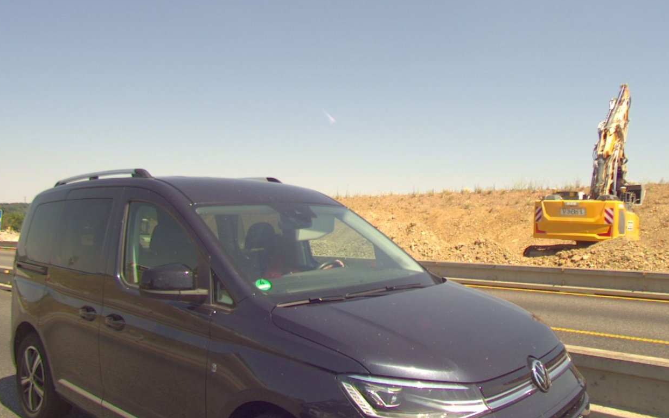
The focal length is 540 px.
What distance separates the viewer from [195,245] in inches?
208

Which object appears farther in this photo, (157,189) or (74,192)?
(157,189)

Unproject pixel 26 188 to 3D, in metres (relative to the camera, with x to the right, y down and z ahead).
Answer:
(-2.63, -0.16, 4.63)

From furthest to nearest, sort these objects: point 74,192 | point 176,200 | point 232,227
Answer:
point 232,227 > point 176,200 > point 74,192

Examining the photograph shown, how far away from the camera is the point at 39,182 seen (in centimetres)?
470

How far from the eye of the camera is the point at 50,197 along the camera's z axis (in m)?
4.20

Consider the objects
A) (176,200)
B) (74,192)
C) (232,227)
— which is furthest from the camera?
(232,227)

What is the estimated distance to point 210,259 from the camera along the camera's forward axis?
4611 millimetres

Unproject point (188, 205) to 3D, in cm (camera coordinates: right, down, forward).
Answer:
(-126, -3, 468)

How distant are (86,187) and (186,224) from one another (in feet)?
3.58

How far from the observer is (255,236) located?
15.2ft

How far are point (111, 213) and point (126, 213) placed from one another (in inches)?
4.4

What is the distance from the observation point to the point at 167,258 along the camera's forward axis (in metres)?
5.08

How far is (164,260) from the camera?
5089 mm

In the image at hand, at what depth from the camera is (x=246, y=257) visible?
185 inches

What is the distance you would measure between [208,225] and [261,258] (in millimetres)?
739

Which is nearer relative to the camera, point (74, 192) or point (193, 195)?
point (74, 192)

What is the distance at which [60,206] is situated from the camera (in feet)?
13.2

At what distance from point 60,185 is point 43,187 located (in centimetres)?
24

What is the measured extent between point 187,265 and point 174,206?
794 millimetres

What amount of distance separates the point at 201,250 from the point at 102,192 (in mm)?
1225

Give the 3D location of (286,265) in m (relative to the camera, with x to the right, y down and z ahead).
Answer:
(-0.39, 0.45, 4.41)

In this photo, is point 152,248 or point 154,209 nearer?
point 154,209
